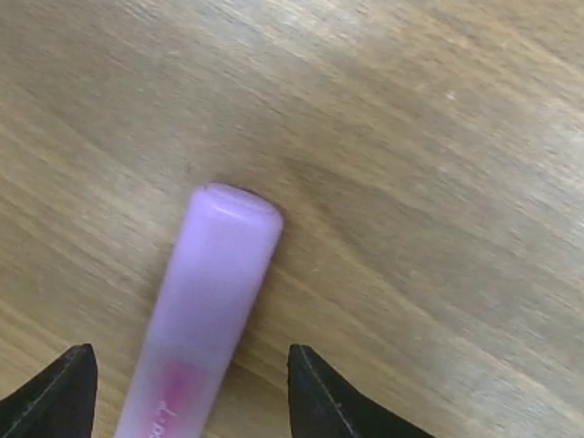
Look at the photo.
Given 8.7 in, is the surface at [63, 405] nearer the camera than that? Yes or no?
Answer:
yes
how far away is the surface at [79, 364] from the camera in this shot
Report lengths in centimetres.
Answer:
12.6 cm
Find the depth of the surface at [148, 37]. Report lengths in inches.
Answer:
6.3 in
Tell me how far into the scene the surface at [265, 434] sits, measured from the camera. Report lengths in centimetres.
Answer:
17.9 cm
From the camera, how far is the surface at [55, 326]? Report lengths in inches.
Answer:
7.0 in
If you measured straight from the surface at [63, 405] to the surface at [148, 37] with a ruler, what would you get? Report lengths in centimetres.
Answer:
9.5 cm
